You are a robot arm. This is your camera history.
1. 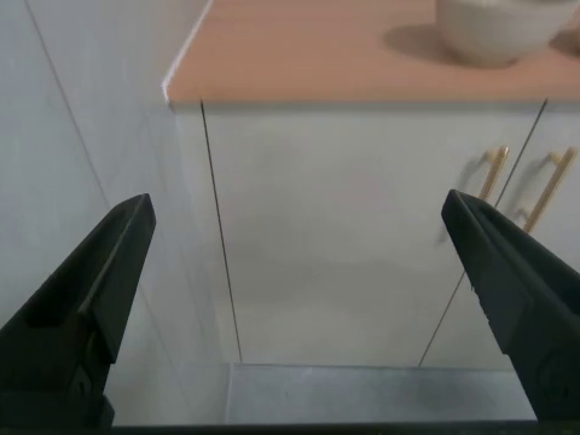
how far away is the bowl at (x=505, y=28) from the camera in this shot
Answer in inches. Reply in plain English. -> The depth of the bowl at (x=505, y=28) is 16.3 inches.
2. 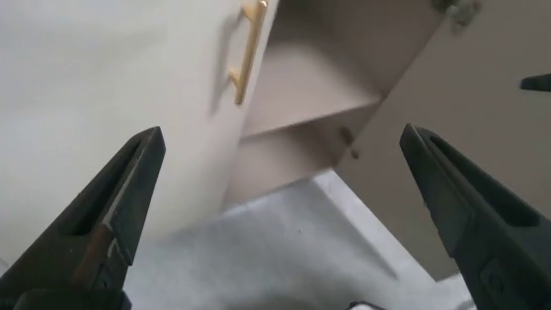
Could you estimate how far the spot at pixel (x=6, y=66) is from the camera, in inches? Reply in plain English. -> The scene depth at the spot at pixel (x=6, y=66) is 9.6 inches.
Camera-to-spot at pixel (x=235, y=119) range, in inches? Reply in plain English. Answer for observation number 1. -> The range from the camera to the spot at pixel (x=235, y=119) is 18.1 inches.
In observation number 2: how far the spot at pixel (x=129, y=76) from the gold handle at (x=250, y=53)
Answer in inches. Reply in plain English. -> The distance of the spot at pixel (x=129, y=76) from the gold handle at (x=250, y=53) is about 5.3 inches.
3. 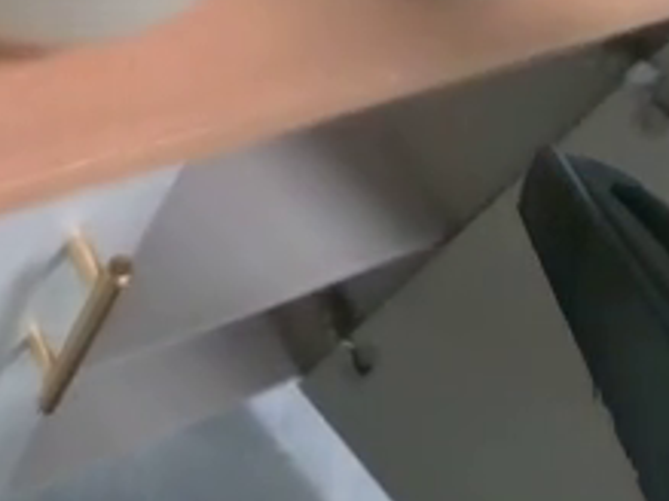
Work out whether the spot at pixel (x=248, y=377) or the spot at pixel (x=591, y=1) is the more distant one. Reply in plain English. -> Of the spot at pixel (x=248, y=377) and the spot at pixel (x=591, y=1), the camera is farther from the spot at pixel (x=248, y=377).
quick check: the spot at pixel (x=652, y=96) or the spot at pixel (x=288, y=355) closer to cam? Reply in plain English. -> Between the spot at pixel (x=288, y=355) and the spot at pixel (x=652, y=96), the nearer to the camera turns out to be the spot at pixel (x=652, y=96).
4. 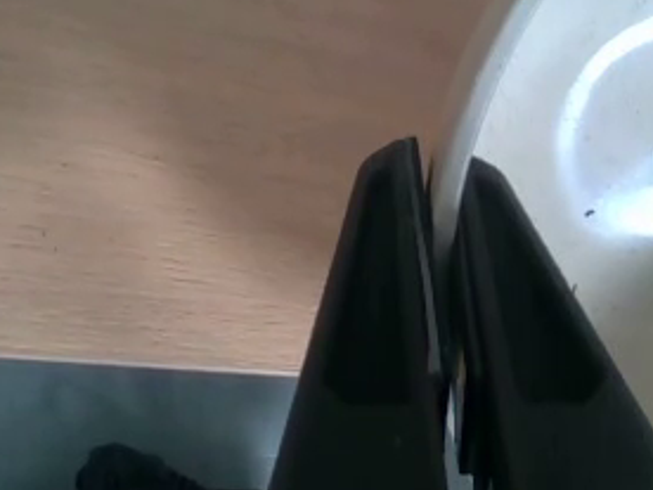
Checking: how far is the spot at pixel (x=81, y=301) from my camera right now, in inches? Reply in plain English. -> The spot at pixel (x=81, y=301) sits 6.0 inches from the camera.
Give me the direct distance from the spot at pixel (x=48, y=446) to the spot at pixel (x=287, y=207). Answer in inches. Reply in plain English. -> Going straight from the spot at pixel (x=48, y=446) to the spot at pixel (x=287, y=207) covers 32.0 inches.
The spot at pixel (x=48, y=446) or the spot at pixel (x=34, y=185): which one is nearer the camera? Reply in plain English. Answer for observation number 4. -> In the comparison between the spot at pixel (x=48, y=446) and the spot at pixel (x=34, y=185), the closer to the camera is the spot at pixel (x=34, y=185).
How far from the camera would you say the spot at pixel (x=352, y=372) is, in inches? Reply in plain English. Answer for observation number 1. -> The estimated depth of the spot at pixel (x=352, y=372) from the camera is 38.6 inches.
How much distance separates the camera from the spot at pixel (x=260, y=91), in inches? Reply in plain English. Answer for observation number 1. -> The distance between the lens and the spot at pixel (x=260, y=91) is 16.8 inches.
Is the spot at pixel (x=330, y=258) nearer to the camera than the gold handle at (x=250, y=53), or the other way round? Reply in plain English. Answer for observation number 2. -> Looking at the gold handle at (x=250, y=53) and the spot at pixel (x=330, y=258), the camera sits closer to the gold handle at (x=250, y=53).
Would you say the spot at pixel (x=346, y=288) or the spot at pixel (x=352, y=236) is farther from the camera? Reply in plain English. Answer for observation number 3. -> Of the two, the spot at pixel (x=346, y=288) and the spot at pixel (x=352, y=236), the farther is the spot at pixel (x=346, y=288).
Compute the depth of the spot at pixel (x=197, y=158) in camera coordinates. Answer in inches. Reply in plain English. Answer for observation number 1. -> The distance from the camera to the spot at pixel (x=197, y=158) is 19.6 inches.
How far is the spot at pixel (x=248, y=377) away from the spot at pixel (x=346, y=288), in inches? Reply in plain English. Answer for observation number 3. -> distance from the spot at pixel (x=248, y=377) to the spot at pixel (x=346, y=288) is roughly 6.0 inches
